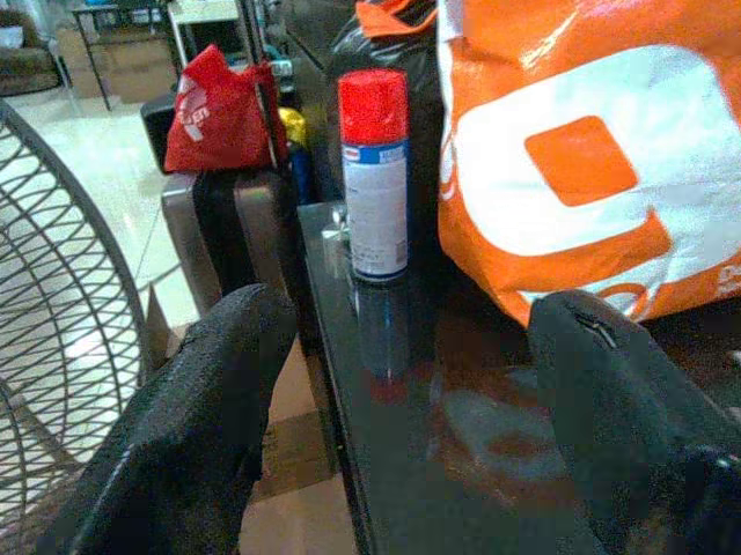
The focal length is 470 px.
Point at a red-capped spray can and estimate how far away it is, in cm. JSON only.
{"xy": [374, 121], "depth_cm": 36.2}
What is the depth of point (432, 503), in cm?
28.2
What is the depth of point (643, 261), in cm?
32.6
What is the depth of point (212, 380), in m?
0.068
